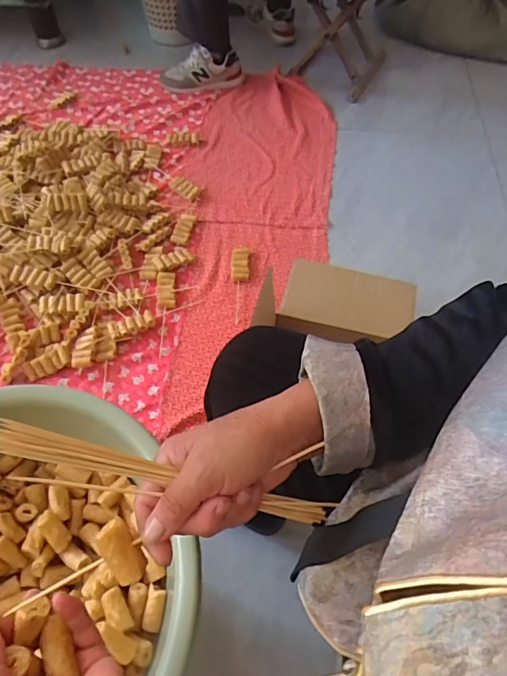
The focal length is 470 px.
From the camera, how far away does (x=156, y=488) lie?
315 mm

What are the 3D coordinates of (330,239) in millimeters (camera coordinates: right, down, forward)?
(197, -251, 1205)

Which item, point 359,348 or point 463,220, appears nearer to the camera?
point 359,348

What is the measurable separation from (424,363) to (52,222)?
3.337 feet

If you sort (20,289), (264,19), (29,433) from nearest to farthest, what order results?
(29,433) < (20,289) < (264,19)

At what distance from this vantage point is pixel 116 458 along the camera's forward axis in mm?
295

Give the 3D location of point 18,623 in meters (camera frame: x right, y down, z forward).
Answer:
(-0.152, 0.185, 0.304)

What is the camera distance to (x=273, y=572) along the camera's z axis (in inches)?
29.41

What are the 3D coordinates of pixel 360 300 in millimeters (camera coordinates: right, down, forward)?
(212, -75, 937)

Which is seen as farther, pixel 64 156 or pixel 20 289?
pixel 64 156

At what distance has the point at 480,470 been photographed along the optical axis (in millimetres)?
203

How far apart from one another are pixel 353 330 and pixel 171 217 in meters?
0.575

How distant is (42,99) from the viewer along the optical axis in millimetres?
1444

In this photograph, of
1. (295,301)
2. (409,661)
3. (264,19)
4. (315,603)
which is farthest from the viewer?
(264,19)

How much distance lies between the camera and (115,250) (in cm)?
111.1

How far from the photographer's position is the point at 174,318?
1.040m

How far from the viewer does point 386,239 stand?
1270 mm

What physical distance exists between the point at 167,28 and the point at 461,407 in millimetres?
1813

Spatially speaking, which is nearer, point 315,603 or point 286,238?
point 315,603

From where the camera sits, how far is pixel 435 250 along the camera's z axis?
1291 mm

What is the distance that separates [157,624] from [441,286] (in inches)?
41.91

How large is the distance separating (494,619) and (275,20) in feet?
6.564

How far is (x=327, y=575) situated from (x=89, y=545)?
0.286 metres
